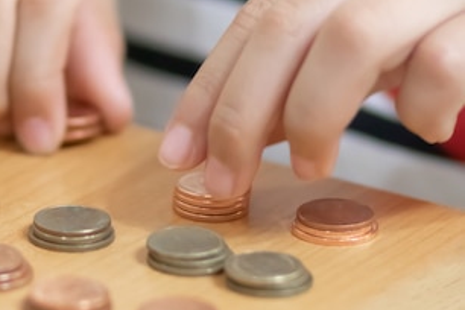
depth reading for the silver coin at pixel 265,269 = 0.495 meters
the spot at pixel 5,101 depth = 0.588 meters
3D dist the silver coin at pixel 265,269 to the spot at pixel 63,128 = 0.106 meters
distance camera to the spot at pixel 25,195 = 0.550 meters
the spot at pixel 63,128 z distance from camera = 0.587 meters
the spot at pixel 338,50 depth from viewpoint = 0.514 meters
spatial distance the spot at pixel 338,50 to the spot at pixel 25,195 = 0.090 meters
